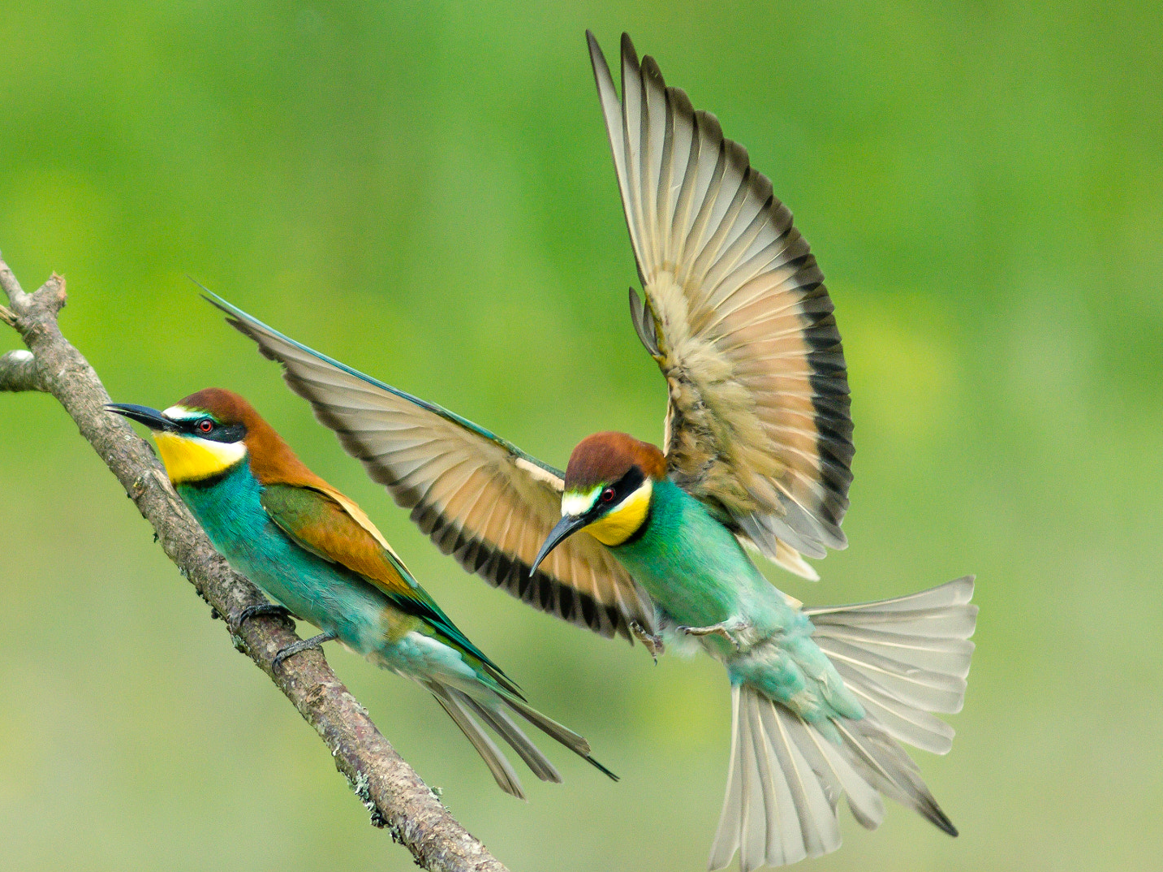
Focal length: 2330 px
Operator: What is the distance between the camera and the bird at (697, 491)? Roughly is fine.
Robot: 93 centimetres.
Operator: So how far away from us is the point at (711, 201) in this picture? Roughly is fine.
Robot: I'd say 85 centimetres.
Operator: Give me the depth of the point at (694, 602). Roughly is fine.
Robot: Around 93 centimetres.
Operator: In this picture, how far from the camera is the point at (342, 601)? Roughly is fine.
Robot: Roughly 94 centimetres.
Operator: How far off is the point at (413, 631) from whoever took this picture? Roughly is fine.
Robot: Depth: 97 centimetres.
